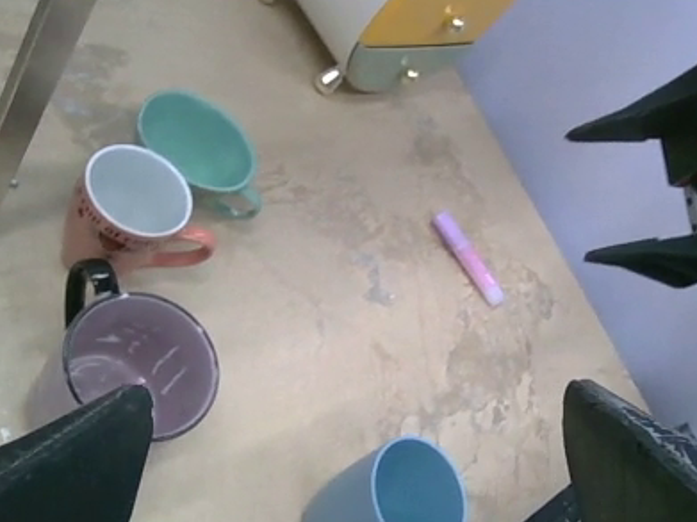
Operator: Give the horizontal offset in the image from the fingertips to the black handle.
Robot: 6.5 inches left
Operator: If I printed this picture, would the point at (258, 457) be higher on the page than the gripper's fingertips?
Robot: No
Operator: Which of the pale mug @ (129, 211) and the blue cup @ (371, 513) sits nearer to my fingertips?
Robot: The blue cup
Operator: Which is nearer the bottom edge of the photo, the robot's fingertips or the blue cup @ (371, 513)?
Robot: The blue cup @ (371, 513)
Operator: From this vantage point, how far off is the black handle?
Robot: 15.9 inches
